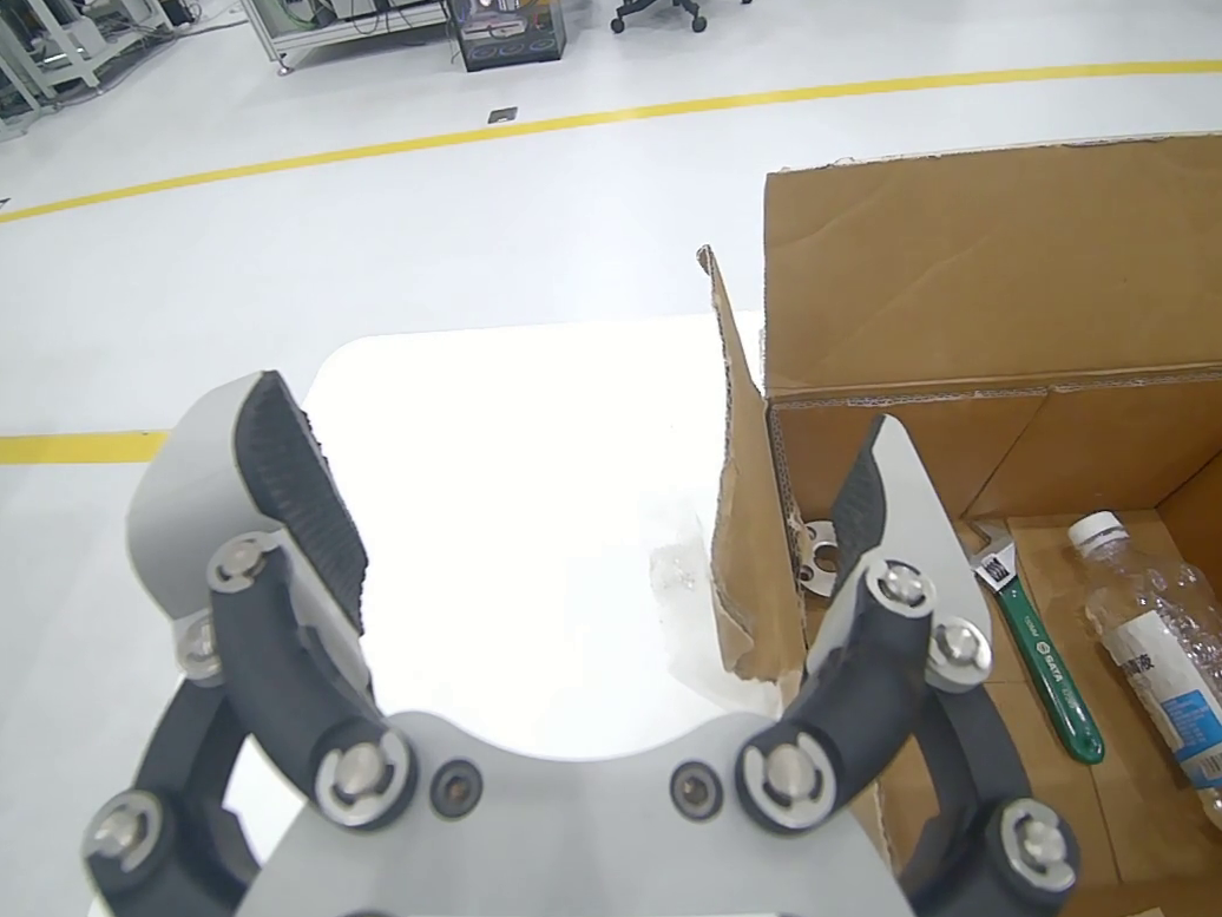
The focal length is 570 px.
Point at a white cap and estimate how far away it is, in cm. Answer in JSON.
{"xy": [1097, 528], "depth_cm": 35.1}
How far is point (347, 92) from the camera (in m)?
2.66
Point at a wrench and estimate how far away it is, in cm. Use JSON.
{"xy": [992, 562], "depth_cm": 37.9}
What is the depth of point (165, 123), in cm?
281.6
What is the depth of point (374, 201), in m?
2.02
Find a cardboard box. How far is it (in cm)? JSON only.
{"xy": [1081, 328], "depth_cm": 28.1}
